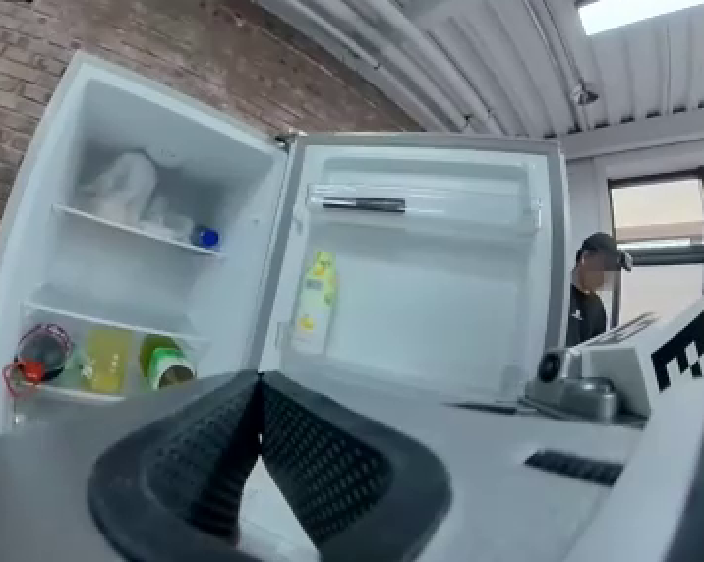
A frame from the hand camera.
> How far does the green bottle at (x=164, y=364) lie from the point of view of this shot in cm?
The estimated depth of the green bottle at (x=164, y=364) from the camera is 58.4 centimeters.
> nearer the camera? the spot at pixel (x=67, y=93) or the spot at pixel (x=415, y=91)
Between the spot at pixel (x=67, y=93) and the spot at pixel (x=415, y=91), the lens is nearest to the spot at pixel (x=67, y=93).
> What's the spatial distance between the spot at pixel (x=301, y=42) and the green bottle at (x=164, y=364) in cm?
The spot at pixel (x=301, y=42) and the green bottle at (x=164, y=364) are 166.8 centimeters apart.
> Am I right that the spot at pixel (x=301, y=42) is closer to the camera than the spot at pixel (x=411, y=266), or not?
No
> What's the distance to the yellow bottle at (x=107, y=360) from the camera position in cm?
The distance between the camera and the yellow bottle at (x=107, y=360) comes out to 50.6 centimeters.
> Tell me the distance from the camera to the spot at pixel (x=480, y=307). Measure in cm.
In camera coordinates, the spot at pixel (x=480, y=307) has a depth of 45.3 centimeters.
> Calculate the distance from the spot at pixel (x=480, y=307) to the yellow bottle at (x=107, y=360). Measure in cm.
As the crow flies, the spot at pixel (x=480, y=307) to the yellow bottle at (x=107, y=360) is 72.4 centimeters.
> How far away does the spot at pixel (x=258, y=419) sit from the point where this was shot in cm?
Measured from the camera, the spot at pixel (x=258, y=419) is 10.2 centimeters away.
